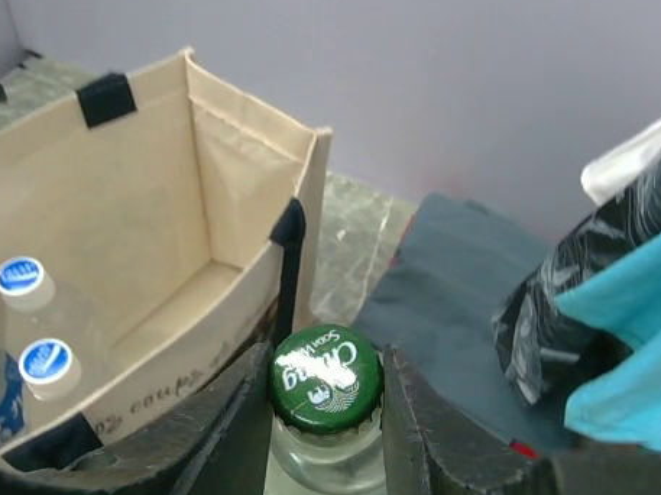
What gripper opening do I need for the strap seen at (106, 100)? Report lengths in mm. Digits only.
36
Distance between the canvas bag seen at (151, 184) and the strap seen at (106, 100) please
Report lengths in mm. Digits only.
89
